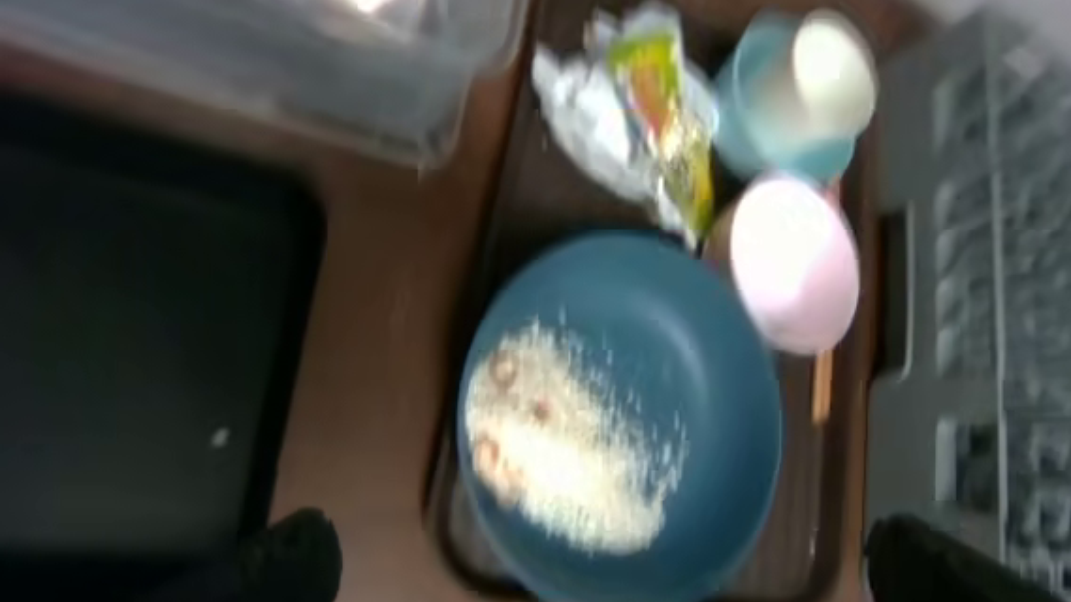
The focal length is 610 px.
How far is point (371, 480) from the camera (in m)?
0.30
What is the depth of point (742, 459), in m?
0.38
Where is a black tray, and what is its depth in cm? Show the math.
Position in the image: (127, 347)
Opposite edges: (159, 140), (159, 578)
Size in the image = 578 − 140 = 438 px
Actual size ≈ 19.3 cm
Distance = focal length × actual size ÷ size in the image = 610 × 19.3 ÷ 438 = 26.9 cm
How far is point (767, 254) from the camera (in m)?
0.44
